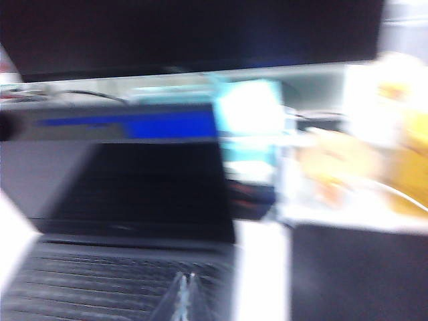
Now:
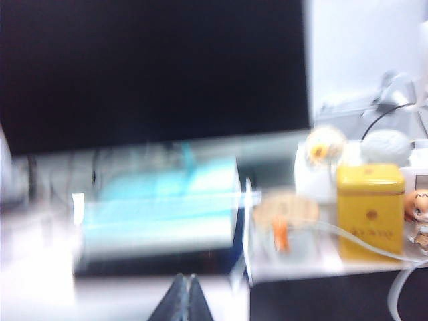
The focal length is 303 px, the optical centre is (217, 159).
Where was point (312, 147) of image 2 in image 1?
[382, 84]
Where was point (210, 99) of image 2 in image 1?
[261, 11]
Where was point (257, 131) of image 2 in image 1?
[315, 58]
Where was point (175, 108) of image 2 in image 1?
[212, 20]
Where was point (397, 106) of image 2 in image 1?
out of view
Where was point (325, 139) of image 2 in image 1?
[402, 74]
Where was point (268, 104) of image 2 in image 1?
[338, 23]
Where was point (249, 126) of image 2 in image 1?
[306, 51]
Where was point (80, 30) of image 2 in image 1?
out of view
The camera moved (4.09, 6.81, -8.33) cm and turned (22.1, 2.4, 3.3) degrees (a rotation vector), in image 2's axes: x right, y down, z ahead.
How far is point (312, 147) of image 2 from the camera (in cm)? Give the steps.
In image 1: (382, 84)
Lens distortion: small
Corrected for the turn = (382, 84) rotated by (-22.1, -2.4, -3.3) degrees = (361, 194)
Disparity in x = 361 - 312 = 49 px
Pixels from centre = 361 - 217 = 144 px
Depth = (focal length * move right - pixels from centre * move ahead) / disparity = (303 * 4.09 - 144 * (-8.33)) / 49 = (1239.27 - (-1199.52)) / 49 = 2438.79 / 49 = 49.8 cm
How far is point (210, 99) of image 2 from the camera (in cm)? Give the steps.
In image 1: (261, 11)
Lens distortion: small
Corrected for the turn = (261, 11) rotated by (-22.1, -2.4, -3.3) degrees = (240, 137)
Disparity in y = 137 - 99 = 38 px
Pixels from centre = 137 - 159 = -22 px
Depth = (focal length * move down - pixels from centre * move ahead) / disparity = (303 * 6.81 - (-22) * (-8.33)) / 38 = (2063.43 - 183.26) / 38 = 1880.17 / 38 = 49.5 cm
